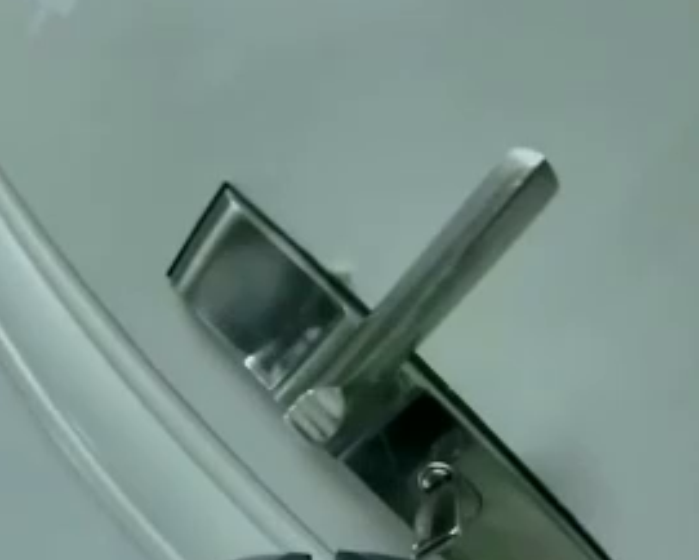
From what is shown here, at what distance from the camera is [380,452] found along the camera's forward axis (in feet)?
0.613

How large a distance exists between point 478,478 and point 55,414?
0.996ft

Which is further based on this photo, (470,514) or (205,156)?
(205,156)

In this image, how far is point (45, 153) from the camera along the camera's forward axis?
0.876ft

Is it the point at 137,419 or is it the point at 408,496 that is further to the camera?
the point at 137,419

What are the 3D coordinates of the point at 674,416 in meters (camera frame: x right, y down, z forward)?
(0.162, 0.059, 0.155)

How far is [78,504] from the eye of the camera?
0.278 meters

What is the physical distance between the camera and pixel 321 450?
20.7 cm

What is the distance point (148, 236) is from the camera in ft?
0.776

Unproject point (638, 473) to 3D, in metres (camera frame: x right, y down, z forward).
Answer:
(0.150, 0.090, 0.159)

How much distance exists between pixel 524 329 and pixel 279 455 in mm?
155

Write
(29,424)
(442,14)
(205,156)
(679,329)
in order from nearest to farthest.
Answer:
(679,329) < (442,14) < (205,156) < (29,424)

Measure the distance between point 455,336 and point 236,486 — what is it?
0.560 feet

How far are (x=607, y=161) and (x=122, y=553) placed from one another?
454 millimetres

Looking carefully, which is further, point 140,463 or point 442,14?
point 140,463

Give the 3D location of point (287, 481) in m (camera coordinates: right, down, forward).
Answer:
(-0.037, 0.122, 0.215)

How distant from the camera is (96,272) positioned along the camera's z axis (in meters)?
0.251

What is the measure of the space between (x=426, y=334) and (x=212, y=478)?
0.625ft

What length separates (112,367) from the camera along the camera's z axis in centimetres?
24.8

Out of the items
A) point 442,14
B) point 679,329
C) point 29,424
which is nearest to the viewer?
point 679,329

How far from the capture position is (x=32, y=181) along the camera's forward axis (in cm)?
27.3

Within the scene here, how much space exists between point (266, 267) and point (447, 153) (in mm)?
106

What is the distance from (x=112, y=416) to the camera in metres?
0.240
